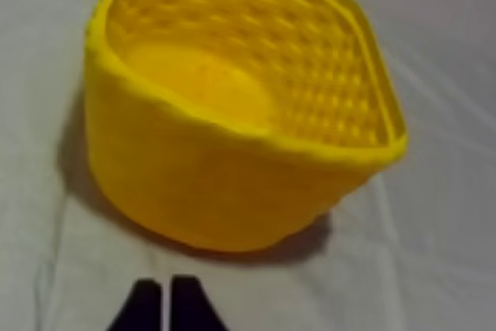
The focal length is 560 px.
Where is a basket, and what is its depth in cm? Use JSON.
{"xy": [189, 152], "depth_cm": 25.5}
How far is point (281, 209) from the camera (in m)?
0.287
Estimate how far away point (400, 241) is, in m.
0.391
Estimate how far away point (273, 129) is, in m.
0.421
